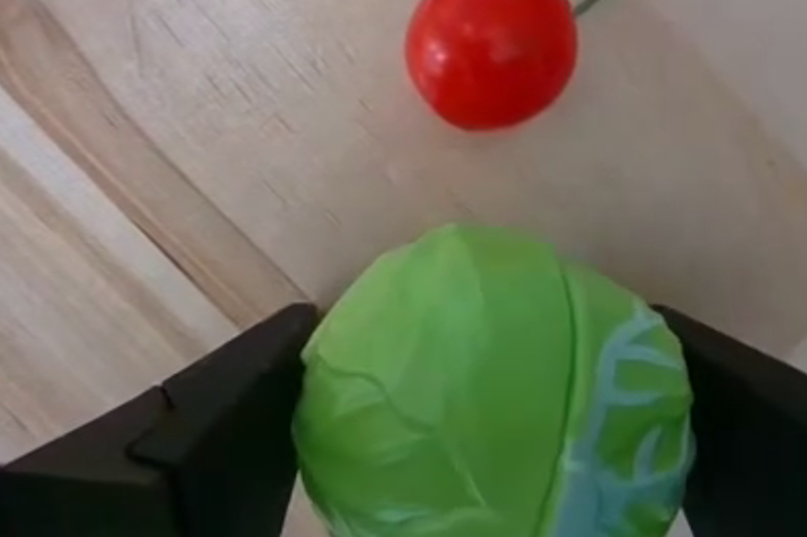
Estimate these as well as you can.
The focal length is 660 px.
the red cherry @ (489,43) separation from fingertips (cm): 5
